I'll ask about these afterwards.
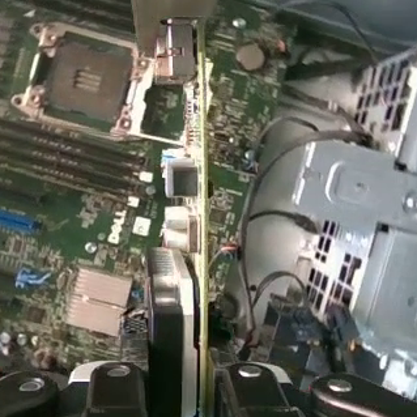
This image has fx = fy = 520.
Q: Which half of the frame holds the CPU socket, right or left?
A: left
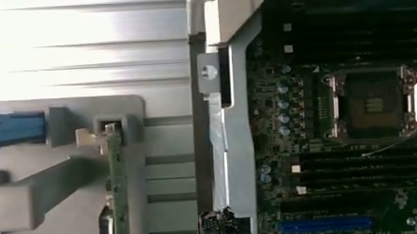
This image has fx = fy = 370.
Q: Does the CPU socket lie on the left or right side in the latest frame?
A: right
